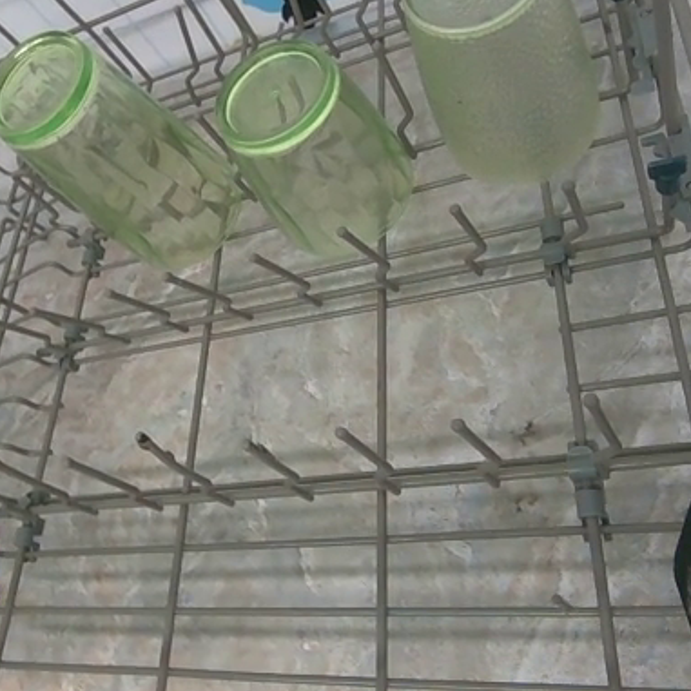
(1) To push the green tumbler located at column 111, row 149 aside, should the gripper travel along the right or left part of the frame? Return JSON.
Solution: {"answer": "left"}
(2) To bring the green tumbler and the gripper together by moving only the gripper, which way should it go in the camera view: left or right? Return JSON.
Solution: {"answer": "left"}
